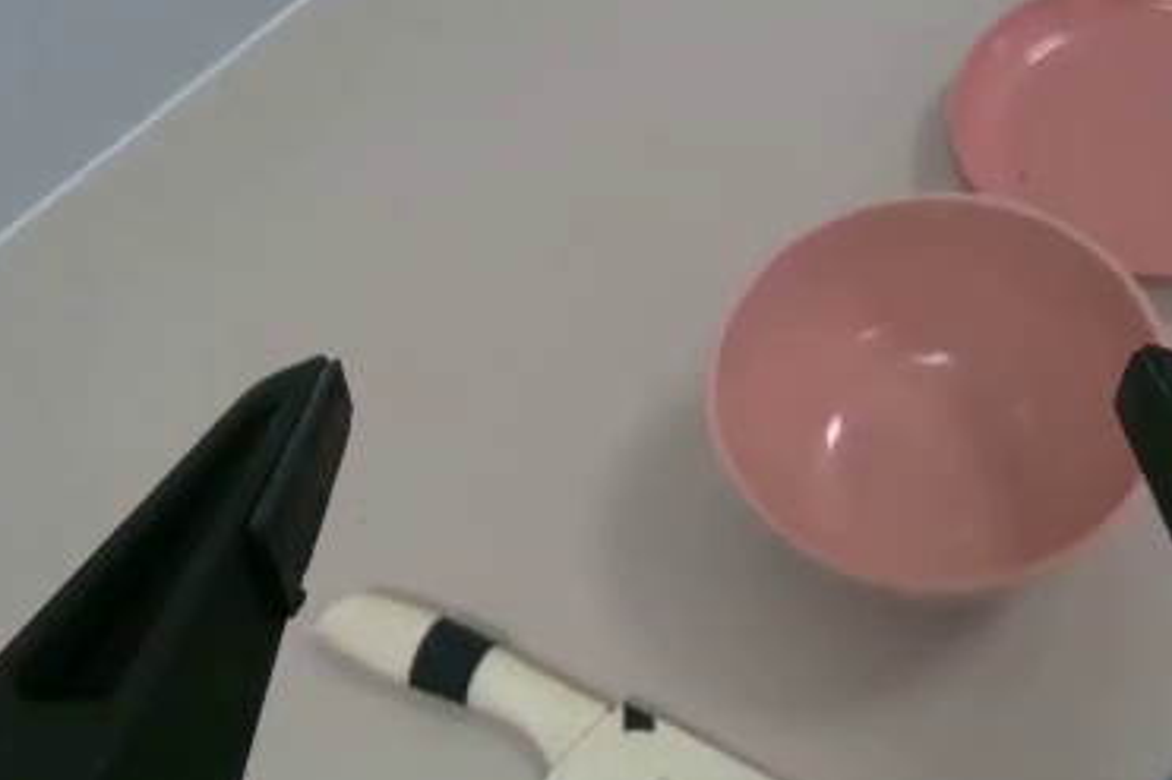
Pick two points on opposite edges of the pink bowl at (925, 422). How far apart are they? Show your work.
Physical span ~ 14.4 cm
Edges: (903, 588), (956, 197)
Span in the image = sqrt((956 - 903)**2 + (588 - 197)**2) = 395 px
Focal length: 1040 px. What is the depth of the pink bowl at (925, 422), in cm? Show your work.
Depth = focal length * physical span / span in the image = 1040 * 14.4 / 395 = 37.9 cm
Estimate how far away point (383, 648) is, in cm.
40.4
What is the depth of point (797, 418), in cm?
40.0
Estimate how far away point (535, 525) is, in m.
0.432
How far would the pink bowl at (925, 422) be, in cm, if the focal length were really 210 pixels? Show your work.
Depth = focal length * physical span / span in the image = 210 * 14.4 / 395 = 7.7 cm
